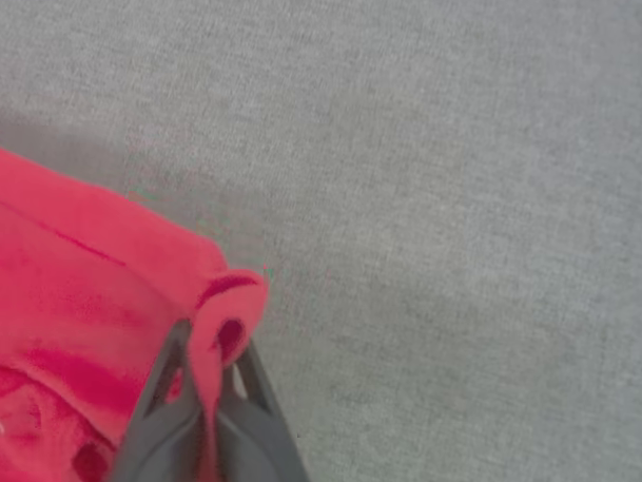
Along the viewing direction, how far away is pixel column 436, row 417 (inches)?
8.4 inches
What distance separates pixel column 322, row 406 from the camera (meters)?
0.208 meters
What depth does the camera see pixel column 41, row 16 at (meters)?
0.234 meters
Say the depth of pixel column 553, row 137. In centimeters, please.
25.7 centimeters
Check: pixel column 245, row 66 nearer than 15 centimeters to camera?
Nope
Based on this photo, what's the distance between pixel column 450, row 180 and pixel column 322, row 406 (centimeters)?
11.0 centimeters
